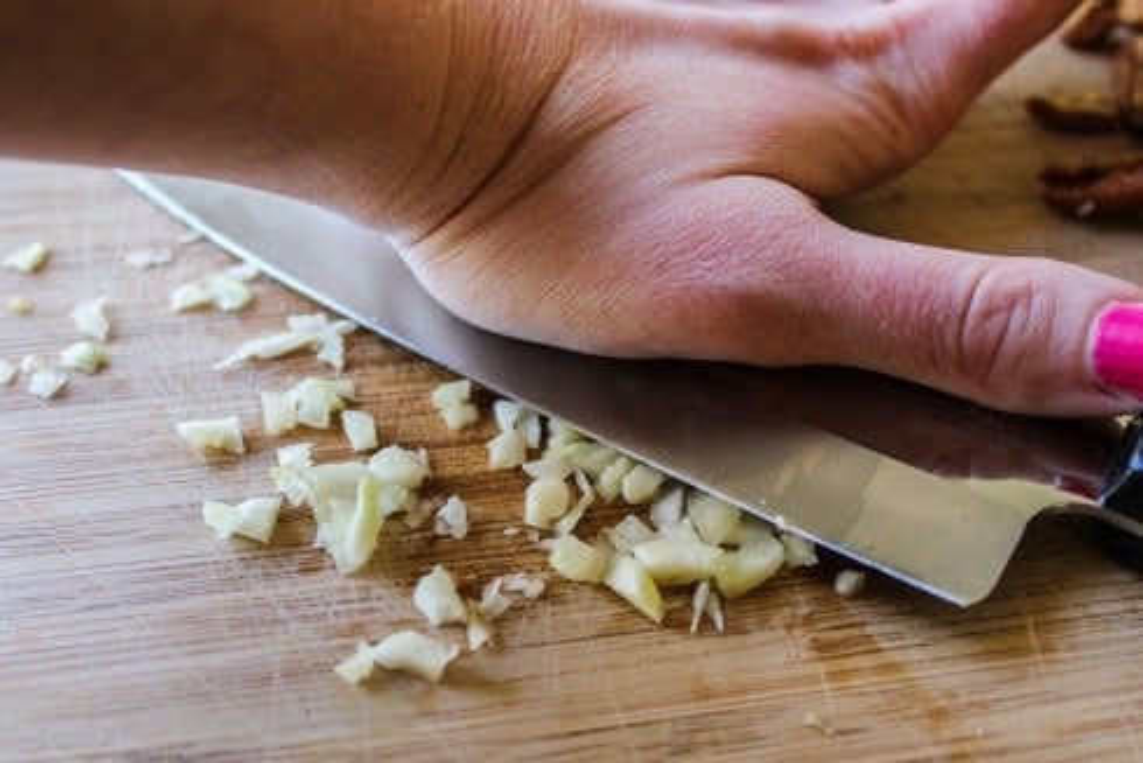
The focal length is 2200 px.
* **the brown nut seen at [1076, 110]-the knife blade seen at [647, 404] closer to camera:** knife blade
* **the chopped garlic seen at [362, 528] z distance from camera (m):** 0.336
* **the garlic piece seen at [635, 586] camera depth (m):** 0.329
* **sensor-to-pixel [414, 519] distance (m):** 0.342
